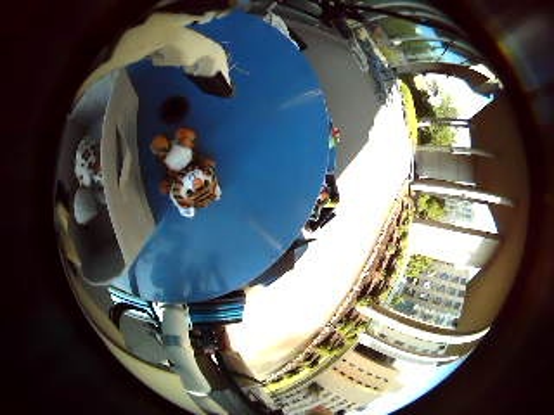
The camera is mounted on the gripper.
**Question:** So how far away from us is the surface at (352,78) in this picture (centimeters)? Tell me briefly.
**Answer:** The camera sees the surface at (352,78) at a depth of 203 cm.

**Question:** From this vantage point, how far off is the surface at (341,253) (centimeters)? Tell me briefly.
**Answer:** The surface at (341,253) sits 227 cm from the camera.

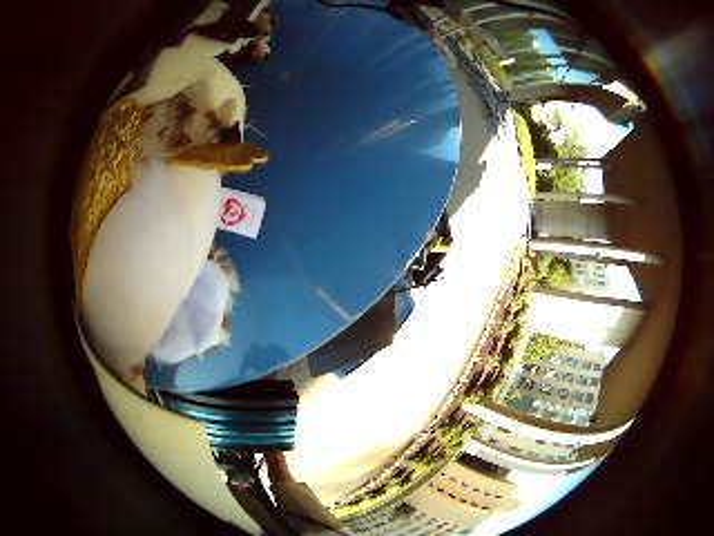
**Question:** So how far away from us is the surface at (266,123) in this picture (centimeters)? Tell me briefly.
**Answer:** The camera sees the surface at (266,123) at a depth of 11 cm.

**Question:** From this vantage point, how far off is the surface at (478,324) (centimeters)? Tell me briefly.
**Answer:** The surface at (478,324) sits 299 cm from the camera.

